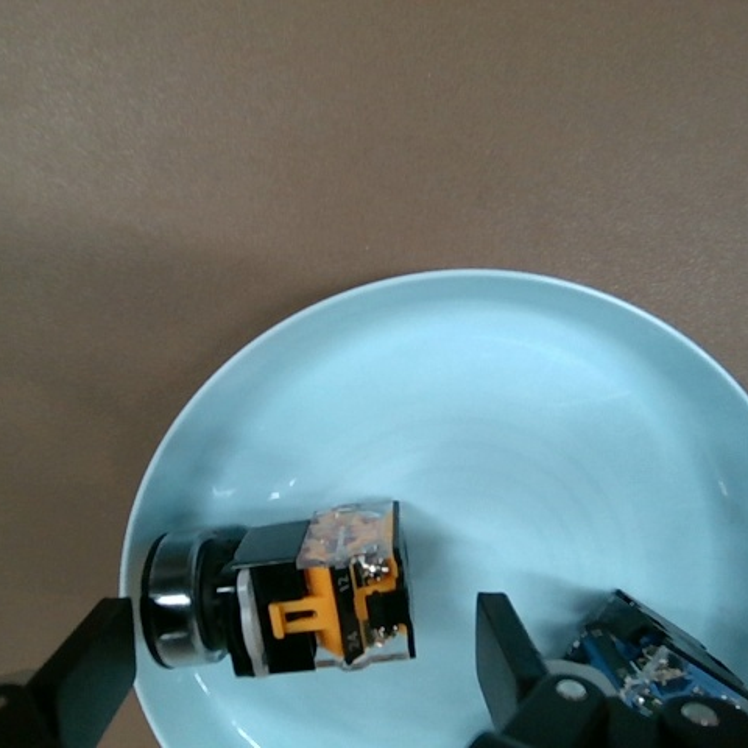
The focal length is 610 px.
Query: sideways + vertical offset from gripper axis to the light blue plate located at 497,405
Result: To line the gripper up with the light blue plate located at 497,405 in its own frame, it should move 5.3 centimeters to the right and 5.4 centimeters up.
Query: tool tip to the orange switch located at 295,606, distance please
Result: The fingertips are 2.1 centimeters from the orange switch located at 295,606.
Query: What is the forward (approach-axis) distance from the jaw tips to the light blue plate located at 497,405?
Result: Roughly 1.1 centimeters ahead of the tips.
